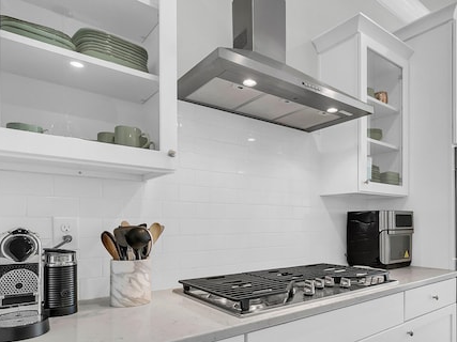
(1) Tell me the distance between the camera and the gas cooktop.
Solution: 159 centimetres.
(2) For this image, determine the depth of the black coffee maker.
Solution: 121 centimetres.
